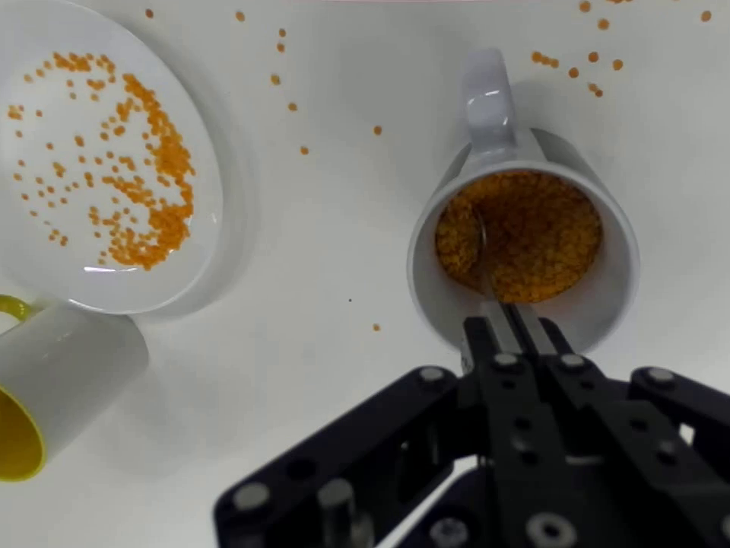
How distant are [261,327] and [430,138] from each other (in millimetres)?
167

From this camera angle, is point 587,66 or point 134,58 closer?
point 587,66

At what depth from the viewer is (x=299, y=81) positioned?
29.8 cm

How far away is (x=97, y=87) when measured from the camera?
0.33 meters

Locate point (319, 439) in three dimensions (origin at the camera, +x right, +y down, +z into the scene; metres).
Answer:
(-0.008, 0.030, 0.100)

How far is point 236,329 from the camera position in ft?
1.24

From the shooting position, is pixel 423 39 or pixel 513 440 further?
pixel 423 39

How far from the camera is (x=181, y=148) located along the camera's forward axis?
1.078 feet

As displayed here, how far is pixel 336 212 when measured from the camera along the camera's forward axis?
324 mm

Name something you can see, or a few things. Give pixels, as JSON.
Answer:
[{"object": "spoon", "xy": [488, 285]}, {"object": "dark-sided mug", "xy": [616, 278]}]

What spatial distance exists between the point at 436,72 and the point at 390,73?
24mm

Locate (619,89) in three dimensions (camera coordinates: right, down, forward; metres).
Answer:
(0.123, -0.090, 0.260)

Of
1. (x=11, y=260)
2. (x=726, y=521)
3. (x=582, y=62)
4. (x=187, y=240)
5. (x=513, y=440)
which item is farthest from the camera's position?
(x=11, y=260)

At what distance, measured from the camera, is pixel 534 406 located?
0.10 metres

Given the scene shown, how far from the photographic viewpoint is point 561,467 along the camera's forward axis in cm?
8.6

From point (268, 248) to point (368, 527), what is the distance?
0.26 meters

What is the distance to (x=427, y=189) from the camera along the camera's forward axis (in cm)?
30.4

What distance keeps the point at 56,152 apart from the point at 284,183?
0.468 feet
